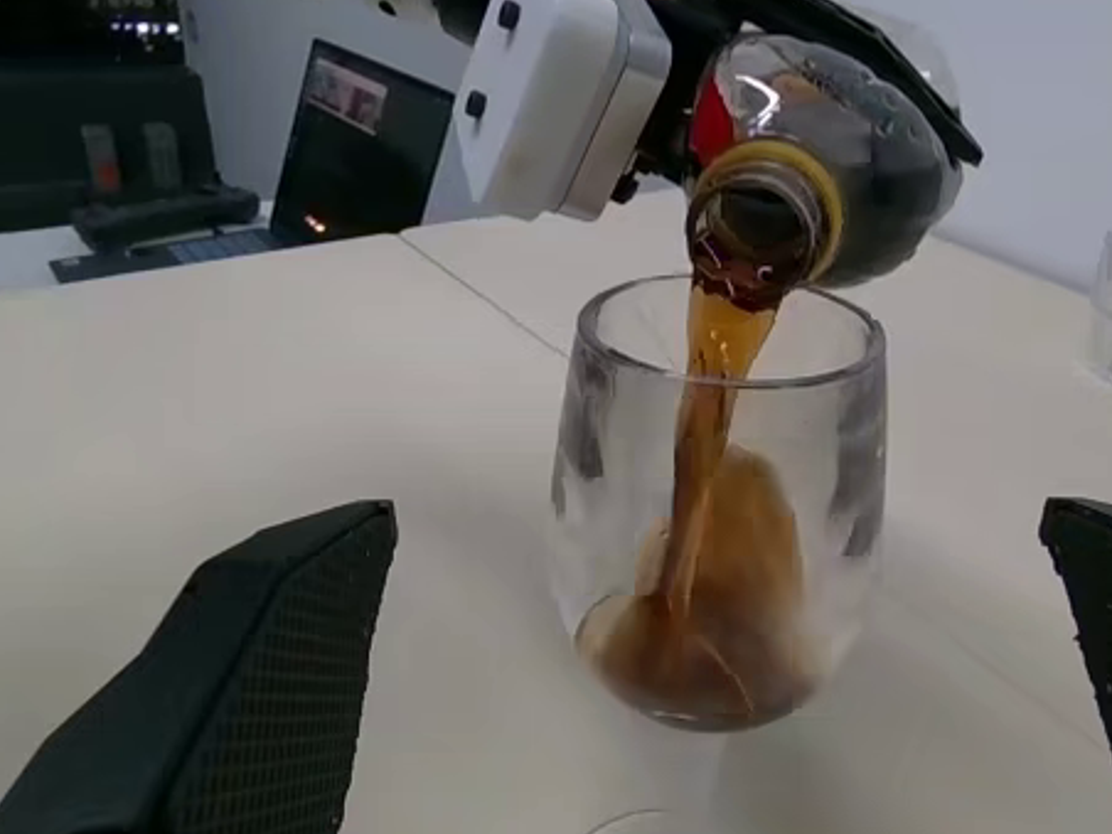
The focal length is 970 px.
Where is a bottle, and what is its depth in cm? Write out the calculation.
Position in the image: (822, 180)
Edges: (821, 283), (828, 47)
Span in the image = √((828 − 821)² + (283 − 47)²) = 236 px
Actual span ≈ 4.6 cm
Depth = focal length × actual span / span in the image = 970 × 4.6 / 236 = 18.9 cm
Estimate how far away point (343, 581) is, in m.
0.086
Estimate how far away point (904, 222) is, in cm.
19.0
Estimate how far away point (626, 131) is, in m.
0.200
